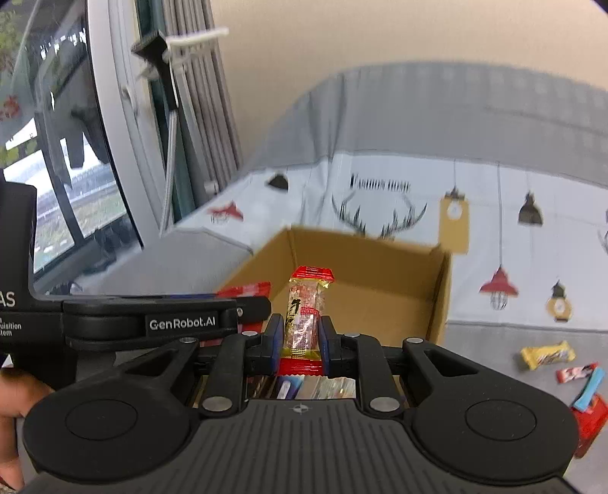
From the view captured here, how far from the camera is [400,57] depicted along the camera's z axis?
618 millimetres

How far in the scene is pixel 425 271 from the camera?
0.405 m

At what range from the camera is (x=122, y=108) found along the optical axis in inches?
31.03

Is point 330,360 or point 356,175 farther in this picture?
point 356,175

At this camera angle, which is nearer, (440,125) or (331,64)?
(440,125)

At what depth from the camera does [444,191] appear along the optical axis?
49.2 centimetres

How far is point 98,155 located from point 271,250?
1.872 meters

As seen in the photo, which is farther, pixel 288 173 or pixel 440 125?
pixel 288 173

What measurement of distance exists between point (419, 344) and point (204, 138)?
3.297 ft

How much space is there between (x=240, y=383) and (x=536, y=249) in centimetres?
56.1

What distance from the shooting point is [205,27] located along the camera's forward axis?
761mm

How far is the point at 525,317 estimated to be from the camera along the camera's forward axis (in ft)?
1.215

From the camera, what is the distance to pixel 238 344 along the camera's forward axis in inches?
3.49

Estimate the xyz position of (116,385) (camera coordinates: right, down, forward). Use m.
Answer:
(-0.048, 0.033, 0.055)

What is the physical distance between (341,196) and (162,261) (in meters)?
0.362

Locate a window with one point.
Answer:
[57,152]

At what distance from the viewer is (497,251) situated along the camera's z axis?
431 mm

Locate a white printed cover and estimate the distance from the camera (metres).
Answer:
[380,190], 0.539 metres

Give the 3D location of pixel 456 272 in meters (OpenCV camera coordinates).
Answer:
(0.271, 0.029, 0.453)
